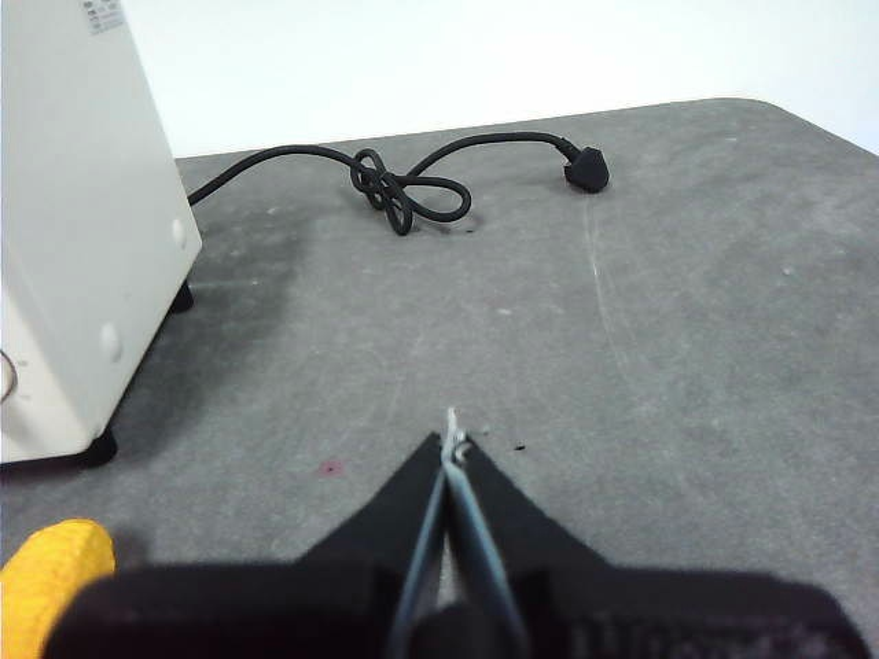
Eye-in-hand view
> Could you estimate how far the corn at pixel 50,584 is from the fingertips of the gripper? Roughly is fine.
The corn at pixel 50,584 is 0.17 m away.
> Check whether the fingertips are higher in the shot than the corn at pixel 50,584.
Yes.
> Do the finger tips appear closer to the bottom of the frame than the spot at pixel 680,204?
Yes.
